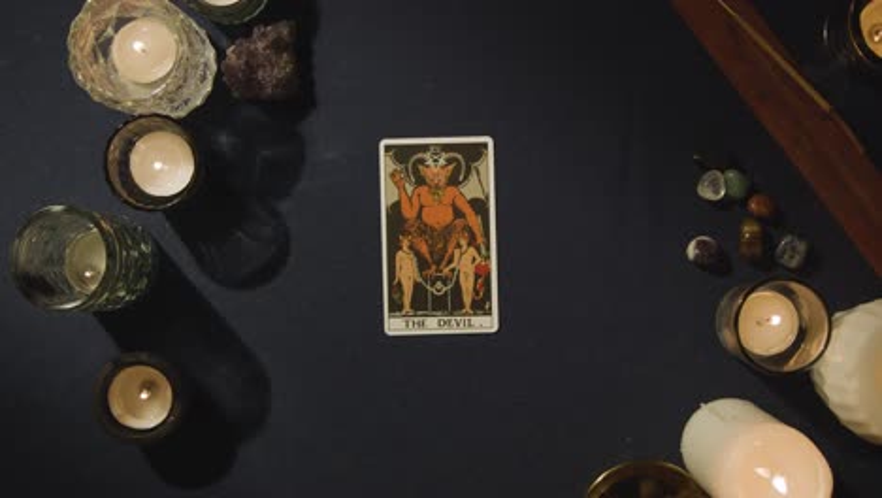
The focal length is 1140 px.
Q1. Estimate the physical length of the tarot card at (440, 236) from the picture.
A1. 4.6 inches

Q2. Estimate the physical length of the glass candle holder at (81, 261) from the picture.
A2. 3.3 inches

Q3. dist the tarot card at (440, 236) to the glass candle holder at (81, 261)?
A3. 8.3 inches

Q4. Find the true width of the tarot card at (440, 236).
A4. 2.7 inches

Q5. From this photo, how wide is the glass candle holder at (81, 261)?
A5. 2.2 inches

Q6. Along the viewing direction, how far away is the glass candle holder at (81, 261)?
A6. 26.1 inches

